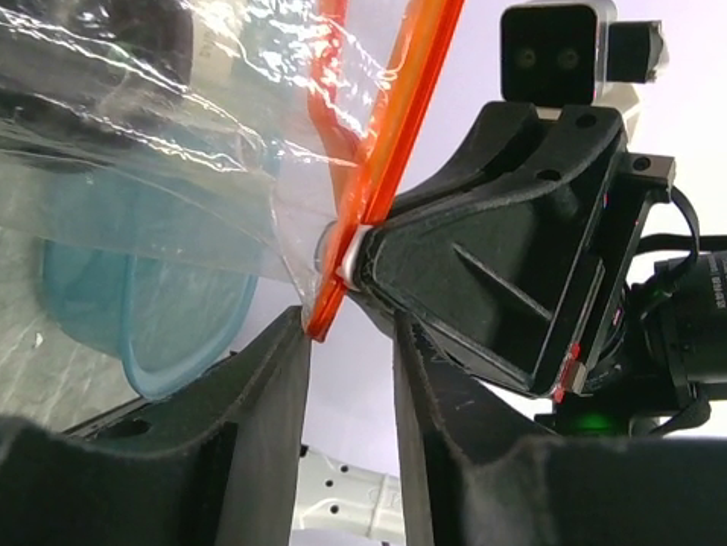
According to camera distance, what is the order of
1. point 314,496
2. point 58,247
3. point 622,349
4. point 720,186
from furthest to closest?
point 720,186, point 314,496, point 58,247, point 622,349

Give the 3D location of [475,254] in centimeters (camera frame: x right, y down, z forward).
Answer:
(3.2, -0.5, 17.2)

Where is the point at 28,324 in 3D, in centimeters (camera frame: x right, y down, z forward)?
(-20.5, 3.2, 36.8)

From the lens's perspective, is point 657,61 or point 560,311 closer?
point 560,311

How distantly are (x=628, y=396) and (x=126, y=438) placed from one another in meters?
0.267

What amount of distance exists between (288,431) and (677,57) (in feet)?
2.808

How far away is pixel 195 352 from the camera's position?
1.470 feet

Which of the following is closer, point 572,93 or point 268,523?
point 268,523

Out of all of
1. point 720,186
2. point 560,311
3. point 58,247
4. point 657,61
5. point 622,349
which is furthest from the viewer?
point 720,186

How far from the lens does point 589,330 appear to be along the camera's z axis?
0.648 ft

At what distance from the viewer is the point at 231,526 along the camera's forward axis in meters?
0.073

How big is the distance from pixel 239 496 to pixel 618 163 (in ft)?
0.597

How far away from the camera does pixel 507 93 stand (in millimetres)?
253

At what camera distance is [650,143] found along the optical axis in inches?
30.95

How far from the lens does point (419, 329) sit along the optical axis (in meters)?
0.127

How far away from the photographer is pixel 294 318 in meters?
0.136

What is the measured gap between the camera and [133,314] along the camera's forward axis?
335mm

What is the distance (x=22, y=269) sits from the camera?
0.351 m

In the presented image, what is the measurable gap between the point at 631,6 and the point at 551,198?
0.746 meters

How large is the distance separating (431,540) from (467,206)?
4.62 inches

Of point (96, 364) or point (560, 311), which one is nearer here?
point (560, 311)

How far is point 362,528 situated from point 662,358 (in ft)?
1.117

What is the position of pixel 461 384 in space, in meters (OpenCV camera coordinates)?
(0.016, 0.018, 0.096)
